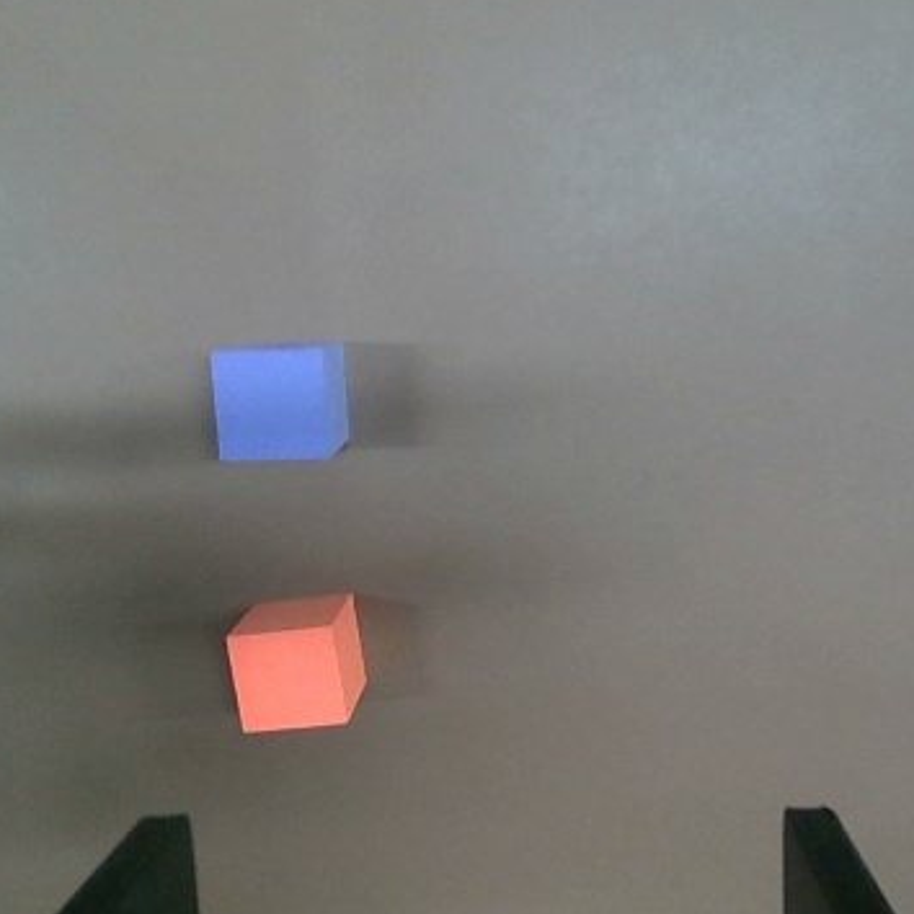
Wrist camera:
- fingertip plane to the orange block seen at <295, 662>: 39.8 cm
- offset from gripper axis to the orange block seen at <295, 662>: Left by 13.4 cm, down by 10.0 cm
